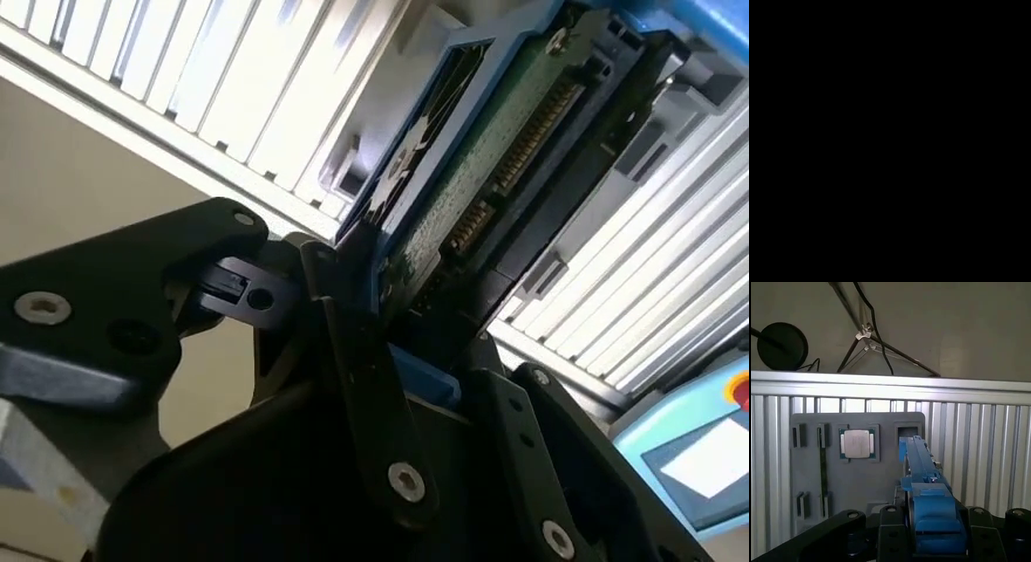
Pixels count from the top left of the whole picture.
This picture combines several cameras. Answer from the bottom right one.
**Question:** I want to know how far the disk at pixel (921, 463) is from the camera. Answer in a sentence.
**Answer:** The camera sees the disk at pixel (921, 463) at a depth of 16.1 centimetres.

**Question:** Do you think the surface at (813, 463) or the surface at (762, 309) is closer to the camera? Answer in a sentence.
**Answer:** In this photo, of the surface at (813, 463) and the surface at (762, 309), the one closer to the camera is the surface at (813, 463).

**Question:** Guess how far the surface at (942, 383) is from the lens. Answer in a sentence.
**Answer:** Looking through the camera, the surface at (942, 383) is about 35.9 centimetres away.

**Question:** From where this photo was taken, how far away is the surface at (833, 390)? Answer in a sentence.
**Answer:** Seen from the camera, the surface at (833, 390) lies at a depth of 36.4 centimetres.

